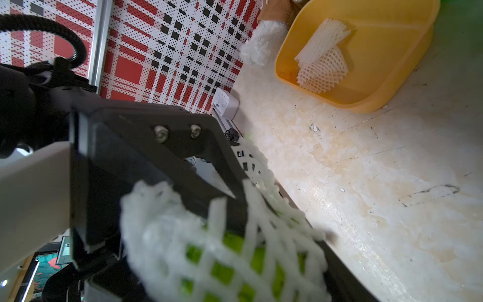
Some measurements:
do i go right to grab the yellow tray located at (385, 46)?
yes

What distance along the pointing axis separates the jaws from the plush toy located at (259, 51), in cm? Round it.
39 centimeters

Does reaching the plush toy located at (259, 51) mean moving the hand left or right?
right

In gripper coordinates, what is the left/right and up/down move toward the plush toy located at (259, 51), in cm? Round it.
right: 3 centimeters, then up: 10 centimeters

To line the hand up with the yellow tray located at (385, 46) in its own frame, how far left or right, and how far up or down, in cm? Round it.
right: 23 centimeters, then up: 10 centimeters

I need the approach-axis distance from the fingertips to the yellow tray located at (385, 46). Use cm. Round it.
26 centimeters

